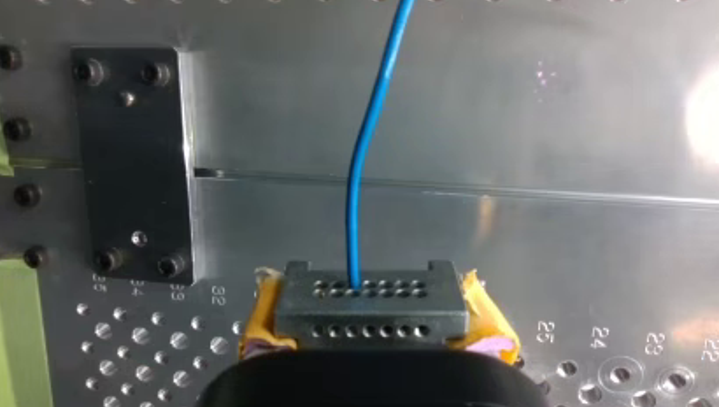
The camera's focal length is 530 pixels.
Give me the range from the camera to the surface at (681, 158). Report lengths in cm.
I'd estimate 18.5 cm.
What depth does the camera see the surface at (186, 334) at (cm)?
Approximately 24.4 cm.
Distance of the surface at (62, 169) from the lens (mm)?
The camera is 238 mm from the surface at (62, 169).
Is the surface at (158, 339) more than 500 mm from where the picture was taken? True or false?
false
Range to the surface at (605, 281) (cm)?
Close to 19.9 cm.
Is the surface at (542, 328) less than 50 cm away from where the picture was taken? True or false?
true
